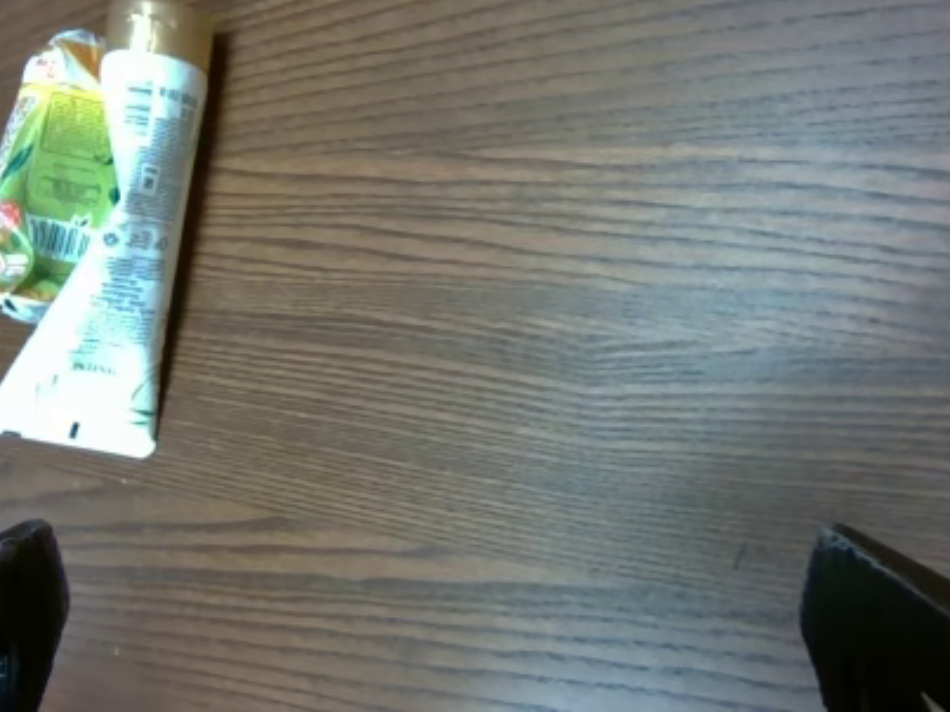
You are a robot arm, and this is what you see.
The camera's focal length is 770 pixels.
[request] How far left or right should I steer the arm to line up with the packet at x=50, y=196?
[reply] Left by 18.4 cm.
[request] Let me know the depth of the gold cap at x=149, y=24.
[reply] 33.9 cm.
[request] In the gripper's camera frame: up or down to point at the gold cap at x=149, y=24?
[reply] Up.
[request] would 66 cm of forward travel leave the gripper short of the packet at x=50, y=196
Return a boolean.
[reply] False
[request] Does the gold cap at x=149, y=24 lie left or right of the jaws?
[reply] Left.
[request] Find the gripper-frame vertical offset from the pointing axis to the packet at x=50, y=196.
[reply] Down by 4.3 cm.
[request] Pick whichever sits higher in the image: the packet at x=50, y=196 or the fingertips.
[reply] The packet at x=50, y=196.
